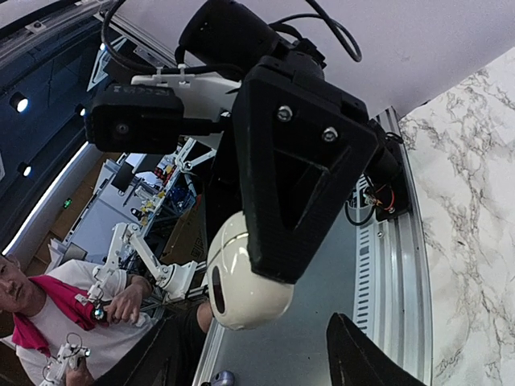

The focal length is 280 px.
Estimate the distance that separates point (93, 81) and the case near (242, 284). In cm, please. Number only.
476
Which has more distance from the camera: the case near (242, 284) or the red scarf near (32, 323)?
red scarf
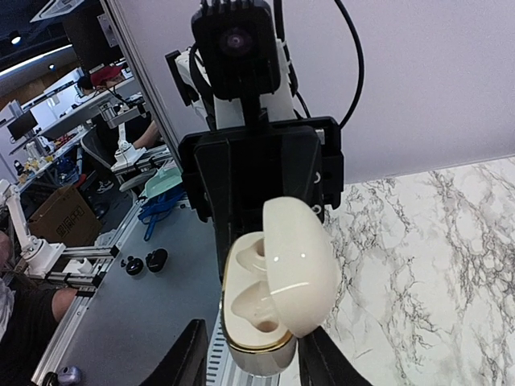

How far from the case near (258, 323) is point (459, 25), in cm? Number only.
70
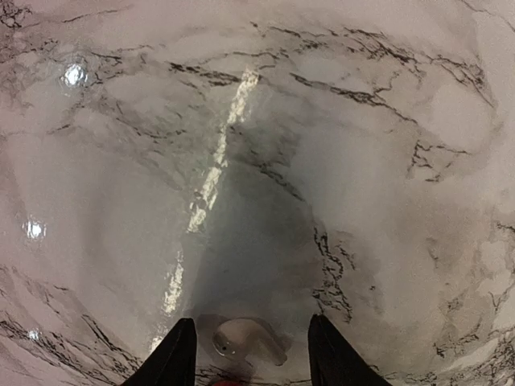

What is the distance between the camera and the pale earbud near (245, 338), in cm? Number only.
10
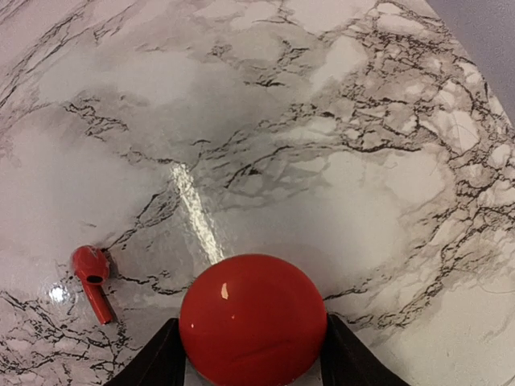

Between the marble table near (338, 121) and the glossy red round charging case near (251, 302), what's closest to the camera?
glossy red round charging case
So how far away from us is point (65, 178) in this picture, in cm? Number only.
11
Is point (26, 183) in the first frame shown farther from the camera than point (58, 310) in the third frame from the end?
Yes.
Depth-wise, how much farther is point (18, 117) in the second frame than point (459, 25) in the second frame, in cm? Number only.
193
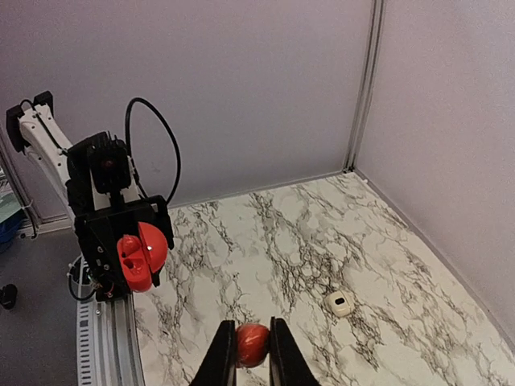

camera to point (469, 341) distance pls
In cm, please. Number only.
39
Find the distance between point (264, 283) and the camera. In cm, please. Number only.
54
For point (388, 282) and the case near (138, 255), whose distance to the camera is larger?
point (388, 282)
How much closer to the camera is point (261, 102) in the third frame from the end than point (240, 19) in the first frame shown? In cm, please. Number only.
9
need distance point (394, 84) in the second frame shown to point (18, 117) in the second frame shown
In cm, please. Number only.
357
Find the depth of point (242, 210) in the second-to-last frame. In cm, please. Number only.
10
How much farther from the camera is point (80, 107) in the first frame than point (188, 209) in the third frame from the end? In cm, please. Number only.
390
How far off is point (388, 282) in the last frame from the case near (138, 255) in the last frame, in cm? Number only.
53
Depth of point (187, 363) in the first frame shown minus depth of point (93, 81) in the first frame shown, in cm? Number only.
-293
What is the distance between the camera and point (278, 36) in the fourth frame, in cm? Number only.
12
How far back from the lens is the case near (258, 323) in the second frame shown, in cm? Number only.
7
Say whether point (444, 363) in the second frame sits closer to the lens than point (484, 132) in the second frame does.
Yes.
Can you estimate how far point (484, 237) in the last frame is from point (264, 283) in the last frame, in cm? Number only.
52
